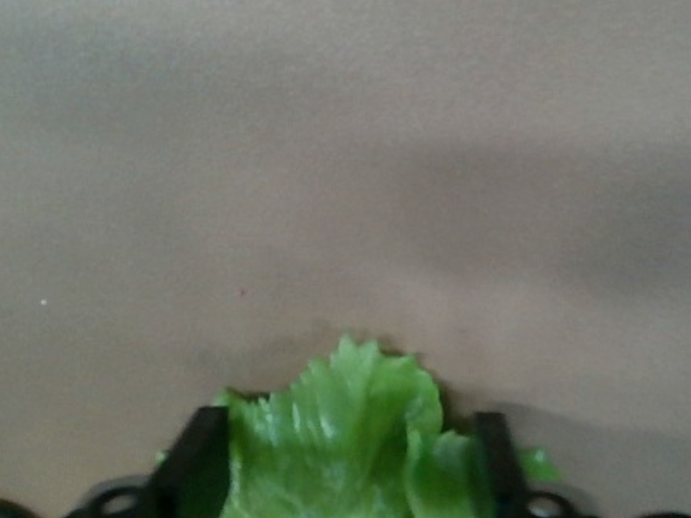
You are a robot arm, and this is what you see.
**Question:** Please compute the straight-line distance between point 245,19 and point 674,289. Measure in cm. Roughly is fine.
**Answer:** 12 cm

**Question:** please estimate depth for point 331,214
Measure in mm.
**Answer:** 159 mm

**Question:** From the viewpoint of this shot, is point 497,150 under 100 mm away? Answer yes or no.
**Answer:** No

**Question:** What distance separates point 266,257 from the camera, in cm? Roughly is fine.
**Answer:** 17 cm

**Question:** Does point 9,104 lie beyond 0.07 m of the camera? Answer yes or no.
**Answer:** Yes

